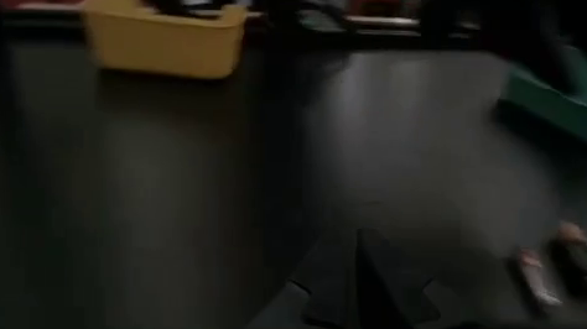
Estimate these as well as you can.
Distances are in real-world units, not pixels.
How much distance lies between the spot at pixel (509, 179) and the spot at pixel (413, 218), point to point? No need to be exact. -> 4 in
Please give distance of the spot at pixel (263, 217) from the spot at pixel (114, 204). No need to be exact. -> 4 in
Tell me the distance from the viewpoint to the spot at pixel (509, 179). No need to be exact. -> 13 in
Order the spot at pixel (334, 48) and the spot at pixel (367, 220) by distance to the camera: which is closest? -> The spot at pixel (367, 220)
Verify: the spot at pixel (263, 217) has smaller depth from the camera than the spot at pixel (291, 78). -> Yep
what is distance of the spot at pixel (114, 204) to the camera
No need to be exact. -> 10 in
